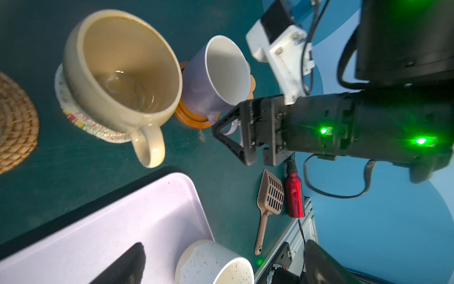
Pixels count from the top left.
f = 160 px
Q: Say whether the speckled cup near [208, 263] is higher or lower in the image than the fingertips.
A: In the image, the speckled cup near [208, 263] appears lower than the fingertips.
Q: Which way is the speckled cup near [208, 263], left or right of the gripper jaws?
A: Left.
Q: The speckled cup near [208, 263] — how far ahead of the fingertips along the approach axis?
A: 2.7 in in the pointing direction.
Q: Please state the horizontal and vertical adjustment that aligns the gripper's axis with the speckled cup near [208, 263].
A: Move the gripper 0.7 in left and 5.0 in down.
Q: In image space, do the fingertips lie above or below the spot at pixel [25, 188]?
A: The fingertips appear below the spot at pixel [25, 188] in the frame.
